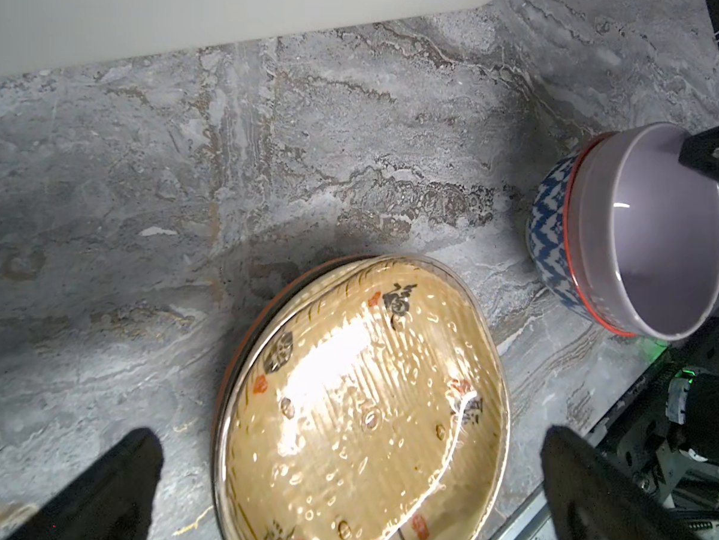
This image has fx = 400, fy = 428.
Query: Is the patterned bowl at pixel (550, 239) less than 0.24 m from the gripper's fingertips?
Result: yes
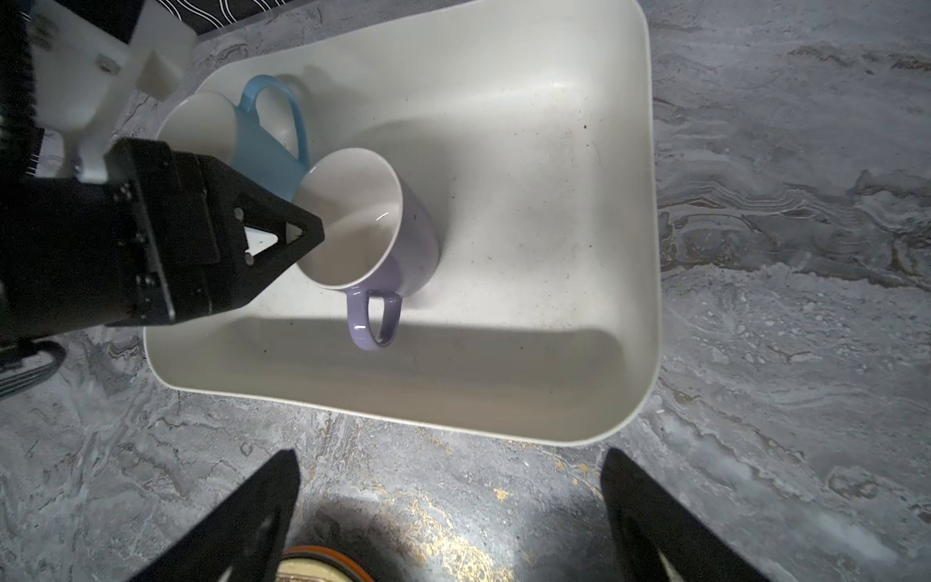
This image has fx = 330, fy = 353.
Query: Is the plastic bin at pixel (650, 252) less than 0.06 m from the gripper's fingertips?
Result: no
